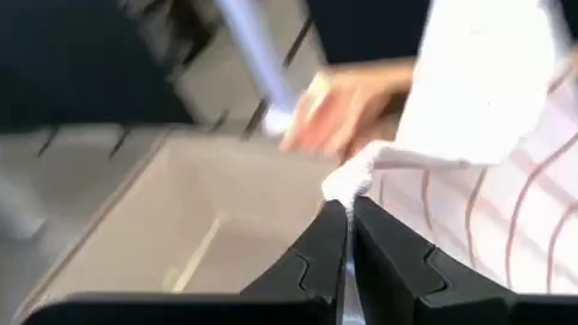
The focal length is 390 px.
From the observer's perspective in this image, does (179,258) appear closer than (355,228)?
No

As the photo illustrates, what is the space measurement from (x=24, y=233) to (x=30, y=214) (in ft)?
0.595

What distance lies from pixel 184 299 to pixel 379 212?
6.5cm

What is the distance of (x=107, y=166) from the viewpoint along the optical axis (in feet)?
9.402

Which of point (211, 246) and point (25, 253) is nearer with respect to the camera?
point (211, 246)

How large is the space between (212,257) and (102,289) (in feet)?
0.579

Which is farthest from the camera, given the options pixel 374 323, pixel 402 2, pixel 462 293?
pixel 402 2

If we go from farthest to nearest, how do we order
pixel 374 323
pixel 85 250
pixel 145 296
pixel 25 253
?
pixel 25 253
pixel 85 250
pixel 374 323
pixel 145 296

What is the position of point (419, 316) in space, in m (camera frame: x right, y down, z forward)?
(0.020, 0.023, 0.059)

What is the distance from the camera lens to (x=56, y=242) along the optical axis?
2419 mm

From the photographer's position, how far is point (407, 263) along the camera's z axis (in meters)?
0.068

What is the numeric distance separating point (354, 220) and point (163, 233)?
0.547 meters

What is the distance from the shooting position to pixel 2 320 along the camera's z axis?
82.89 inches

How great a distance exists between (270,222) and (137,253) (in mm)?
195

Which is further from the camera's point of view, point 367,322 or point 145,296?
point 367,322

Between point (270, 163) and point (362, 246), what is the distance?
43.5 centimetres

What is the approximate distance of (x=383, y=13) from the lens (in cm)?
64.1

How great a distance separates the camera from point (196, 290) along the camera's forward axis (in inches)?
24.24

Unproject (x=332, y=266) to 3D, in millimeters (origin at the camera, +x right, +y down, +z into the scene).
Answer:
(8, 18, 66)

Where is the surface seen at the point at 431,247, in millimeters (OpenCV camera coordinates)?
(27, 16, 73)

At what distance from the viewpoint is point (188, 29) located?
3.174 metres

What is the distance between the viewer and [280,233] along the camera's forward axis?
0.631 metres

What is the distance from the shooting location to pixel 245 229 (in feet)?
2.170
